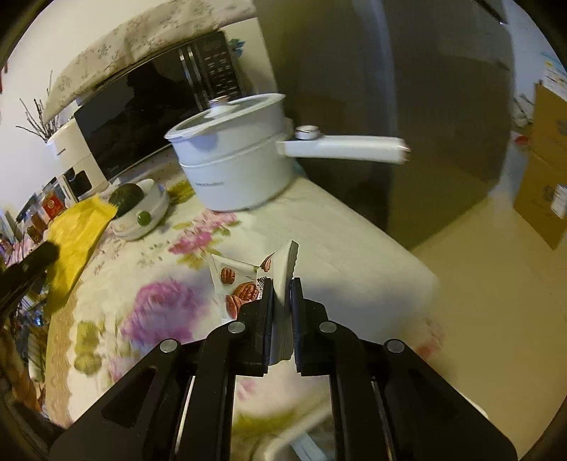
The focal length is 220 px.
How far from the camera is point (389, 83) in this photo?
0.822 feet

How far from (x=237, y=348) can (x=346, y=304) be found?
186 millimetres

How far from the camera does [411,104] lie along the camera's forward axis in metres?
0.275

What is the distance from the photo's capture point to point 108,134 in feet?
1.273

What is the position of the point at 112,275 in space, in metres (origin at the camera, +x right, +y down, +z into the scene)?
(-0.368, 0.095, 0.359)

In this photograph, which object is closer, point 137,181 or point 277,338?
point 277,338

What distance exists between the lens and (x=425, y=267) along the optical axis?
233 mm

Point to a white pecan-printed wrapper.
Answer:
[244,280]

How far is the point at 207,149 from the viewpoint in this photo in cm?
30.8

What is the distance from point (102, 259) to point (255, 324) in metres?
0.562

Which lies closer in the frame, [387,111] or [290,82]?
[387,111]

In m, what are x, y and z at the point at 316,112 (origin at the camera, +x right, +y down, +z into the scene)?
(0.091, -0.323, 0.527)

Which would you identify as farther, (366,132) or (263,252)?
(366,132)

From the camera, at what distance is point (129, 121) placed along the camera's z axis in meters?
0.397

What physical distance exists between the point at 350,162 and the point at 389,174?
0.135 m

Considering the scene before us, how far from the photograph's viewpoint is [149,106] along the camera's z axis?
0.396 m

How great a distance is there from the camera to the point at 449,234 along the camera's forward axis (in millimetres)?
592

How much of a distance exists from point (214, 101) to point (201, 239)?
257mm
